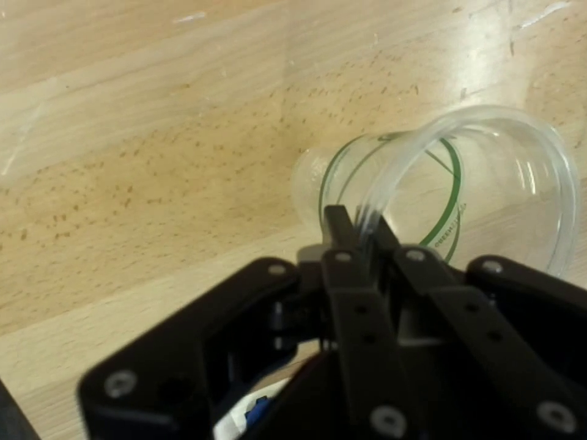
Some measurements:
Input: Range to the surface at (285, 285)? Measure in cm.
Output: Around 11.3 centimetres.
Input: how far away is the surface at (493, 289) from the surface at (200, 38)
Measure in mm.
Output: Around 202 millimetres.
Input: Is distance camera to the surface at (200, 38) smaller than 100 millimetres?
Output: No.
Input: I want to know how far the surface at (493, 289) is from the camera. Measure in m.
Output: Around 0.115 metres.
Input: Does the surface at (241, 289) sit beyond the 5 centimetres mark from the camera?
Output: Yes.
